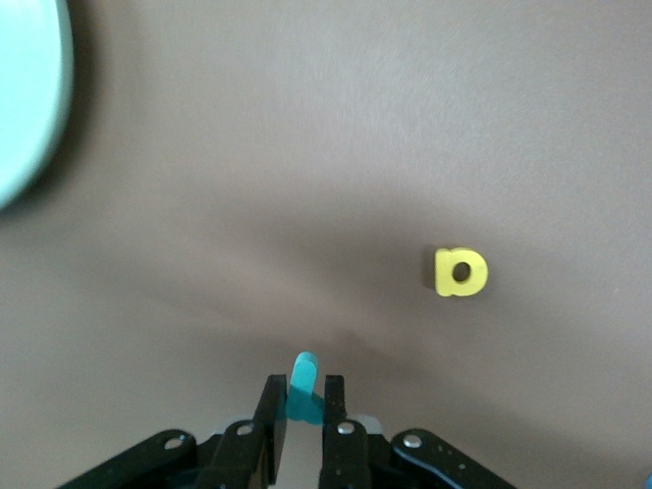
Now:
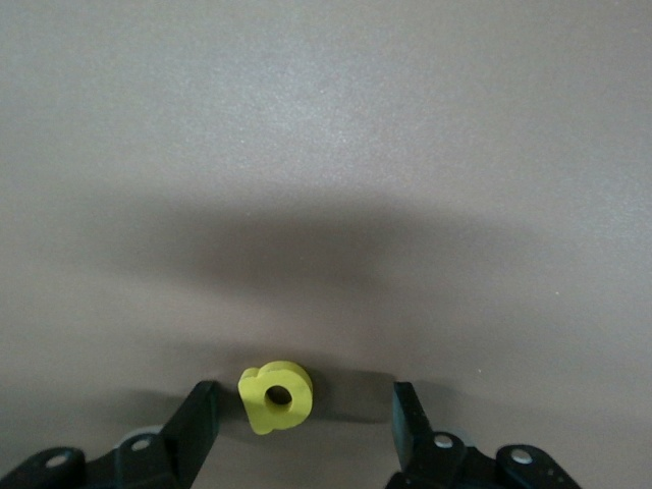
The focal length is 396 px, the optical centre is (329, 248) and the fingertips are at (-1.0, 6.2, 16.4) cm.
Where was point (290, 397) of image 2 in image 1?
[471, 273]
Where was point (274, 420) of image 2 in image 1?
[455, 288]
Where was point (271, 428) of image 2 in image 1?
[451, 293]
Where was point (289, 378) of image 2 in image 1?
[473, 258]
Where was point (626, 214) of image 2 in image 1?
out of view
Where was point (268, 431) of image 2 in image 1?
[448, 295]
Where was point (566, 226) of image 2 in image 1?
out of view
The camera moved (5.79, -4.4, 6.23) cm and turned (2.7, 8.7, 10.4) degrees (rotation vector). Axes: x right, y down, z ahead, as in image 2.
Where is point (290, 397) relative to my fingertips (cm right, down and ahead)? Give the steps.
Same point in image 1: (471, 273)
Lens distortion: small
Without the rotation = (471, 273) rotated by (-2.7, -8.7, -10.4) degrees = (410, 271)
Shift in y = 271 - 397 = -126 px
Pixels from centre = 271 - 248 = 23 px
Depth = (focal length · move down - pixels from centre · move ahead) / shift = (396 · (-4.4) - 23 · 6.23) / (-126) = (-1742.4 - 143.29) / (-126) = -1885.69 / (-126) = 15.0 cm
Right of the camera = (x - centre x) · depth / focal length = (290 - 329) · 15.0 / 396 = -1.5 cm
Down from the camera = (y - centre y) · depth / focal length = (397 - 248) · 15.0 / 396 = 5.6 cm
From the fingertips = (right, down, depth) - fingertips = (-1.5, 5.6, 15.0) - (-1.0, 6.2, 16.4) = (-0.5, -0.6, -1.4) cm
Would closing now pinch that exact spot? yes
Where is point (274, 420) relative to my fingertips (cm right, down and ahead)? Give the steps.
Same point in image 1: (455, 288)
Lens distortion: small
Without the rotation = (455, 288) rotated by (-2.7, -8.7, -10.4) degrees = (399, 288)
Shift in y = 288 - 420 = -132 px
Pixels from centre = 288 - 248 = 40 px
Depth = (focal length · move down - pixels from centre · move ahead) / shift = (396 · (-4.4) - 40 · 6.23) / (-132) = (-1742.4 - 249.2) / (-132) = -1991.6 / (-132) = 15.1 cm
Right of the camera = (x - centre x) · depth / focal length = (274 - 329) · 15.1 / 396 = -2.1 cm
Down from the camera = (y - centre y) · depth / focal length = (420 - 248) · 15.1 / 396 = 6.6 cm
From the fingertips = (right, down, depth) - fingertips = (-2.1, 6.6, 15.1) - (-1.0, 6.2, 16.4) = (-1.1, 0.4, -1.3) cm
Would closing now pinch that exact spot? yes
